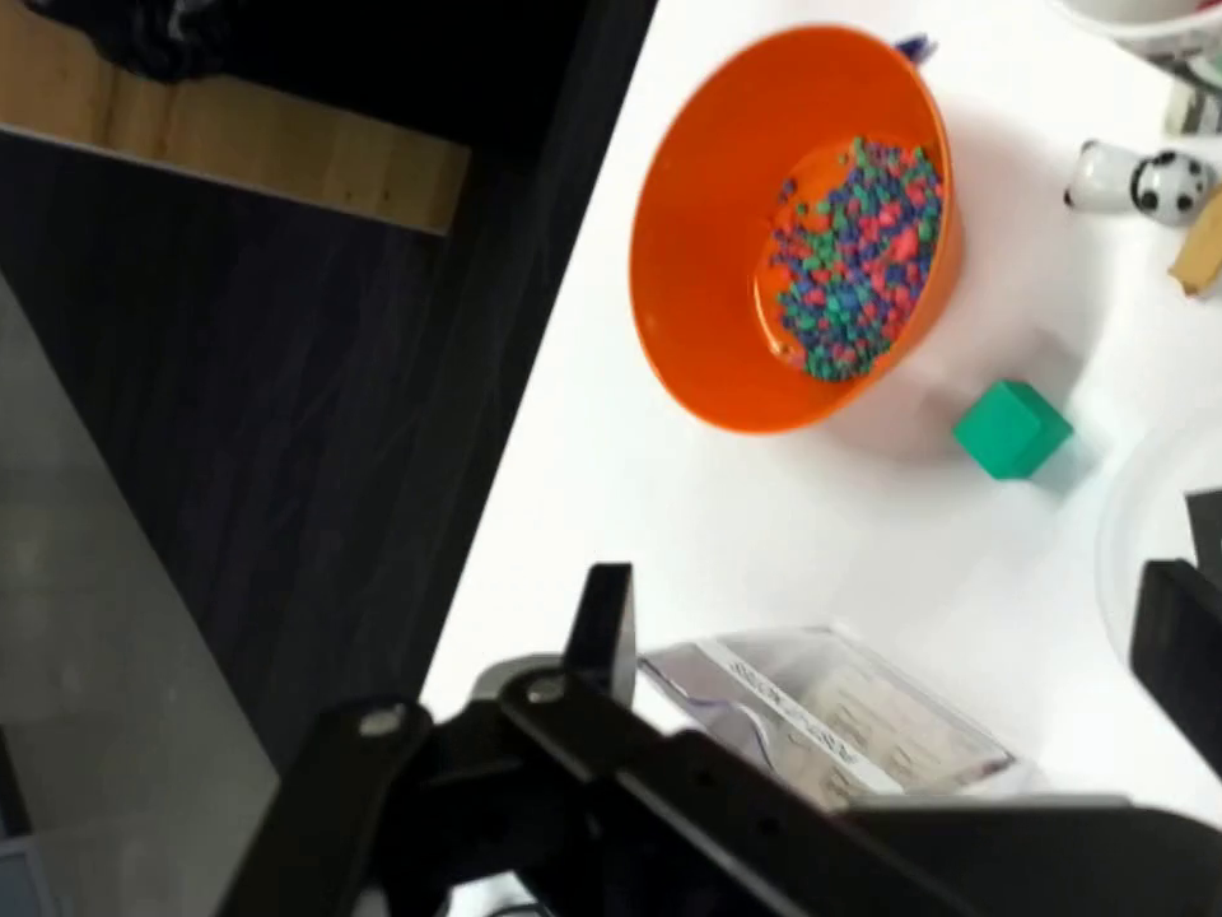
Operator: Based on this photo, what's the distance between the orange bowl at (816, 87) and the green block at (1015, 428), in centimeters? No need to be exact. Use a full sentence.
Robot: As the crow flies, the orange bowl at (816, 87) to the green block at (1015, 428) is 18 centimeters.
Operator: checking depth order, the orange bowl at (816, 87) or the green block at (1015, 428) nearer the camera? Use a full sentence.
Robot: Comparing the orange bowl at (816, 87) with the green block at (1015, 428), the nearer to the camera is the green block.
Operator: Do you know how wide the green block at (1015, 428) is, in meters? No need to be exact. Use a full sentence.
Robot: For the green block at (1015, 428), the width is 0.04 meters.
